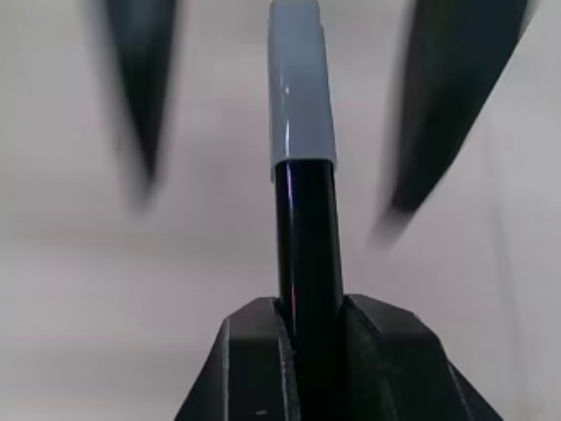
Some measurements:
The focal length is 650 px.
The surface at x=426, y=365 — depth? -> 0.071 meters
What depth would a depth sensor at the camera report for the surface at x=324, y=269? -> 0.096 meters
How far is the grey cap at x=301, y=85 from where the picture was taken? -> 0.111 meters
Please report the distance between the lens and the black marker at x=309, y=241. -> 0.098 meters
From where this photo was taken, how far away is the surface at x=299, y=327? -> 0.091 meters
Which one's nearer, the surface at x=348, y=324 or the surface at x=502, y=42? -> the surface at x=348, y=324
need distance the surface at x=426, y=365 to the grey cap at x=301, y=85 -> 0.056 meters
